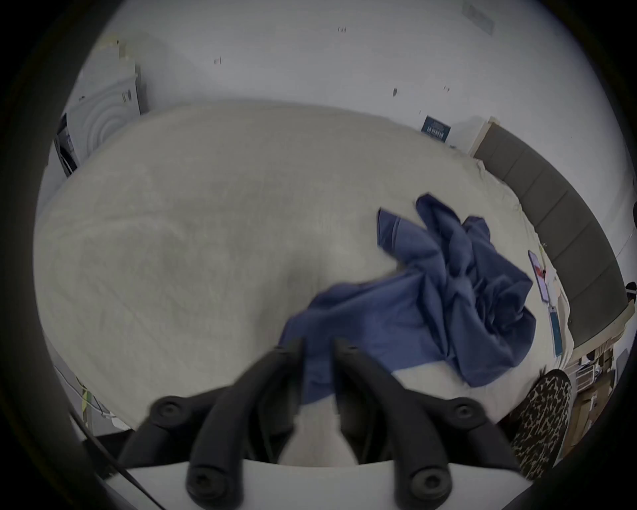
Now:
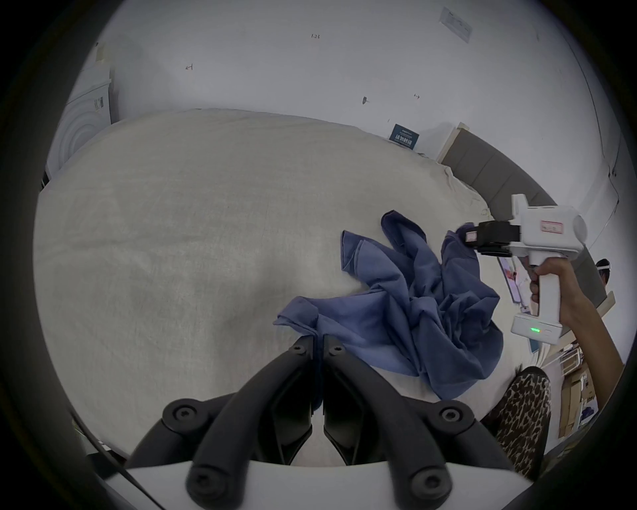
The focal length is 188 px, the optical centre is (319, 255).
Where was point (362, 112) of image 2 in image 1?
[392, 103]
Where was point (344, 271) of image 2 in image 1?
[380, 247]
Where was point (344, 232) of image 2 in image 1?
[380, 210]
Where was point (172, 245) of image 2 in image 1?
[208, 215]
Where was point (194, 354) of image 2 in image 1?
[222, 317]
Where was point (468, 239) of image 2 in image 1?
moved
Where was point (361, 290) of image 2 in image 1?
[396, 269]
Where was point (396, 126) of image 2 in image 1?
[428, 117]
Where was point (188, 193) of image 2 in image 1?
[226, 170]
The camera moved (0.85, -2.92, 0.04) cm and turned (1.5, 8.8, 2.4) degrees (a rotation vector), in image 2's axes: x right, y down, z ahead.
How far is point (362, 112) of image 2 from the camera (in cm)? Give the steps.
Same point in image 1: (392, 103)
Lens distortion: too large to triangulate
Depth by eye: about 81.2 cm
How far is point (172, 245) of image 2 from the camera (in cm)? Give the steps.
Same point in image 1: (208, 215)
Lens distortion: too large to triangulate
Depth by eye: about 19.5 cm
